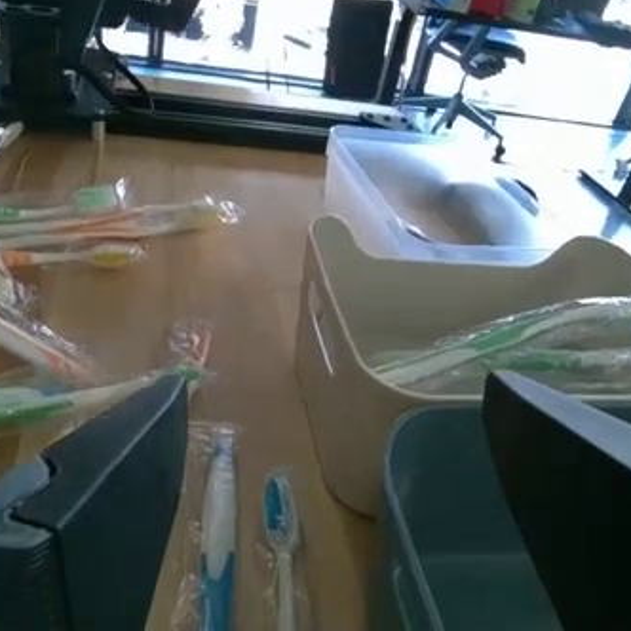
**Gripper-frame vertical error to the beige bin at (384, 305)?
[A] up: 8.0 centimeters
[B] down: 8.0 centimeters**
[B] down: 8.0 centimeters

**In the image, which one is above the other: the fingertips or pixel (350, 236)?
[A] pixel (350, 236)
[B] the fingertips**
[A] pixel (350, 236)

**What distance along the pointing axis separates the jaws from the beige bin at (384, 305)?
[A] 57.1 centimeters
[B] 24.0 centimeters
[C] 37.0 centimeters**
[B] 24.0 centimeters

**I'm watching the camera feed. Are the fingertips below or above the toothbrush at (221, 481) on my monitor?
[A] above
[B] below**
[A] above

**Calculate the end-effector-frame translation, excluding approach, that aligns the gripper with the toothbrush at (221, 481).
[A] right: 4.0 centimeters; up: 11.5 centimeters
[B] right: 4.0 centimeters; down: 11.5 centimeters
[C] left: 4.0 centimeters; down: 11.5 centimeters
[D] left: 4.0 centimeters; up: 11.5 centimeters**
[C] left: 4.0 centimeters; down: 11.5 centimeters

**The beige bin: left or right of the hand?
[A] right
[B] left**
[A] right

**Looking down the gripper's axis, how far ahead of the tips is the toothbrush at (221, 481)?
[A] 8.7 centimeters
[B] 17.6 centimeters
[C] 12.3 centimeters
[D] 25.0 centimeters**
[C] 12.3 centimeters

